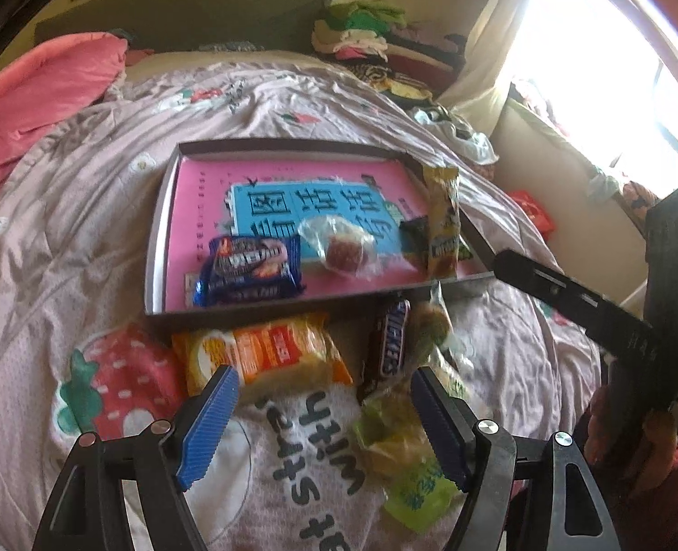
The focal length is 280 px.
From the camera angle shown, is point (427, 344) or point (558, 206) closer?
point (427, 344)

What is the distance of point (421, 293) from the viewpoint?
0.198 metres

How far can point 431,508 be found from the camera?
120 millimetres

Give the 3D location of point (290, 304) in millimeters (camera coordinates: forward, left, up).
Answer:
(163, 29, -17)

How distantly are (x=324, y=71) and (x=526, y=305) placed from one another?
0.901 metres

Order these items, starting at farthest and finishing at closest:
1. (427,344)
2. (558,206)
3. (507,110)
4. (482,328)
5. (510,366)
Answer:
(507,110) → (558,206) → (482,328) → (510,366) → (427,344)

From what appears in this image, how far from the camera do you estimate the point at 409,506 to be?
0.400ft

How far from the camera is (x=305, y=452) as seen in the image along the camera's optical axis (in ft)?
0.453

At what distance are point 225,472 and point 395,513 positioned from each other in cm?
10.3

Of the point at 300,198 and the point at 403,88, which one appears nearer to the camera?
the point at 300,198

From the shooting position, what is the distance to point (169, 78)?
0.518 meters

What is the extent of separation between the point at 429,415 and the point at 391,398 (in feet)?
0.245

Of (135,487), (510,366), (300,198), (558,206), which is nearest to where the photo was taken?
(135,487)

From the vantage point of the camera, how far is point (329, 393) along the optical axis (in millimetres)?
167

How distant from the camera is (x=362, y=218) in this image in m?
0.282

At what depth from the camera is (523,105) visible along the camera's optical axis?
4.140 ft

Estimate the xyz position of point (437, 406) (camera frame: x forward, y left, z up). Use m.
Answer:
(0.084, -0.034, -0.044)

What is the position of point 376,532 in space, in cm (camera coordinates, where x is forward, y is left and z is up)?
(11.3, -2.4, -15.0)

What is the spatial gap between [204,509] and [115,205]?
26.1 cm

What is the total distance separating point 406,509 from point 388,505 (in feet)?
0.039

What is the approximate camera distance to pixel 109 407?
0.352 ft

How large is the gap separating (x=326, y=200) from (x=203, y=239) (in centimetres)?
13.1

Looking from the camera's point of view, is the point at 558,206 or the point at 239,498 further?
the point at 558,206
